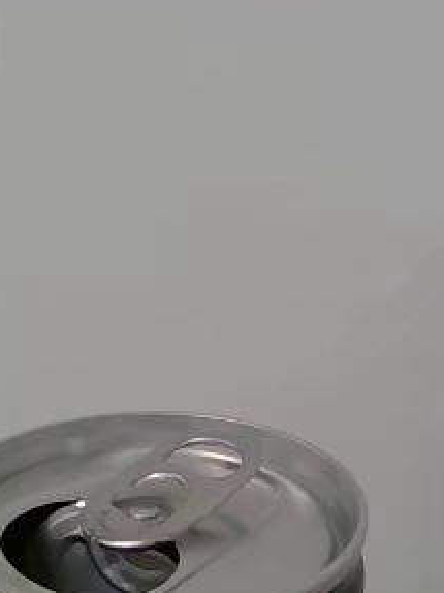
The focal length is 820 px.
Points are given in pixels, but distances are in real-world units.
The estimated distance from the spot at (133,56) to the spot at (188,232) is 0.050 m.
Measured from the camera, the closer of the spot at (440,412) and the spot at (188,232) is the spot at (440,412).
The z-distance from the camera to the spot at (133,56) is 0.232 m.
